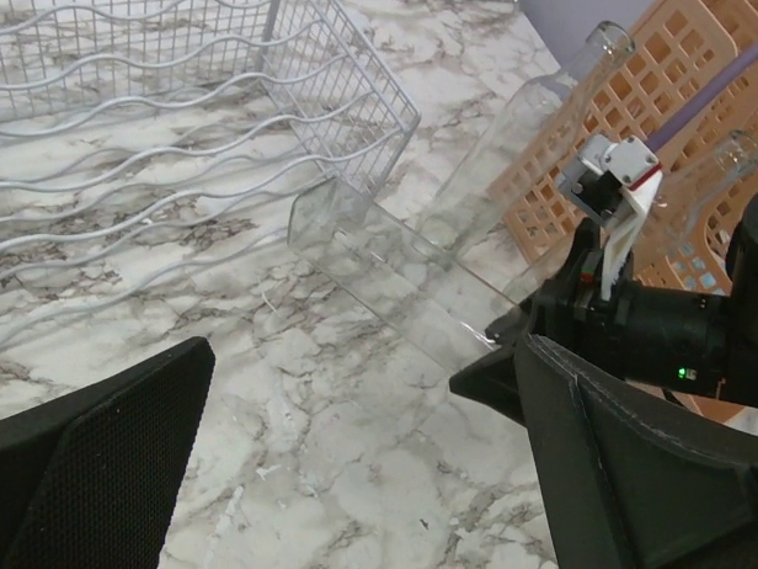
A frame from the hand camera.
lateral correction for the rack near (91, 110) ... left
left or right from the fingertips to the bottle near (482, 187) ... right
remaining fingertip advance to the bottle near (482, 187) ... 27.0 centimeters
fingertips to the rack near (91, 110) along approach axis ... 33.3 centimeters
